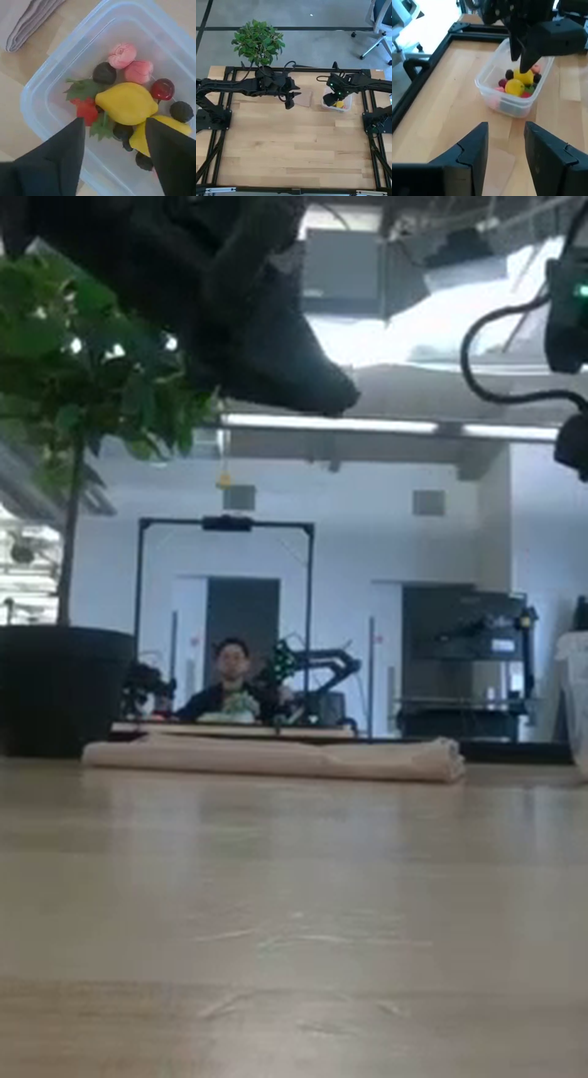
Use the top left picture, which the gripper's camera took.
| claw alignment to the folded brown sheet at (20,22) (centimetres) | 9.7 to the left and 6.6 up |
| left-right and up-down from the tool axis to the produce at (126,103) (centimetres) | 0.9 to the right and 0.2 up |
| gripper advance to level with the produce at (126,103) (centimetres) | 3.6 |
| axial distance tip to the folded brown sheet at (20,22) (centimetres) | 10.6 |
